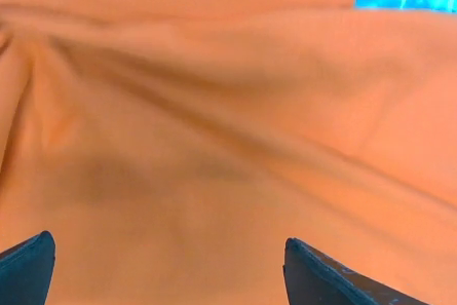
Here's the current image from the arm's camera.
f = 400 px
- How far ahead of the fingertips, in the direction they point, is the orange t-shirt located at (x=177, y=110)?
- Only counting the approach direction, the orange t-shirt located at (x=177, y=110) is forward of the fingertip plane by 98 millimeters.
